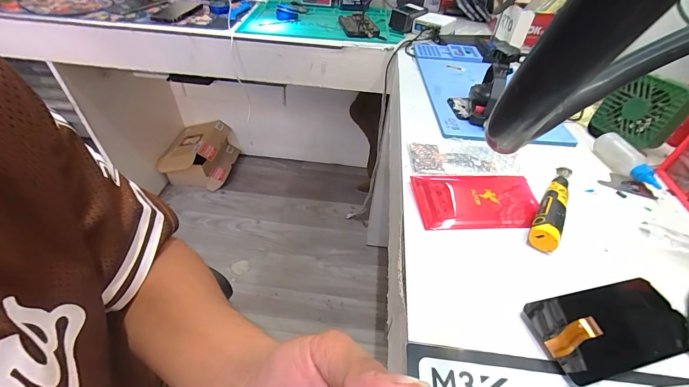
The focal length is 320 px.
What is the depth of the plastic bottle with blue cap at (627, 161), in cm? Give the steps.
Edge pixels: (596, 138), (660, 189)
True size across the line of sight ≈ 12.1 cm
Apparent size = √((660 − 596)² + (189 − 138)²) = 82 px
Distance = focal length × true size ÷ apparent size = 320 × 12.1 ÷ 82 = 47.2 cm
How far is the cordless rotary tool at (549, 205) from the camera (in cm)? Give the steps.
Edge pixels: (568, 168), (539, 251)
True size across the line of sight ≈ 11.1 cm
Apparent size = √((568 − 539)² + (251 − 168)²) = 88 px
Distance = focal length × true size ÷ apparent size = 320 × 11.1 ÷ 88 = 40.4 cm
